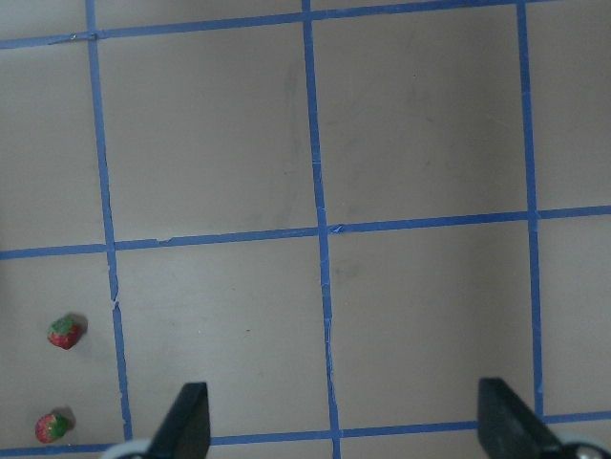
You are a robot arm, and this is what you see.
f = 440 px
What advance is still needed to bring the fingertips level with the small red strawberry at pixel (62, 334)?
The gripper's remaining advance to be level with the small red strawberry at pixel (62, 334) is 323 millimetres.
How far to the left or right of where the gripper is pointing is the small red strawberry at pixel (62, 334)?
Centering the tool tip on the small red strawberry at pixel (62, 334) calls for a sideways translation of 289 millimetres left.
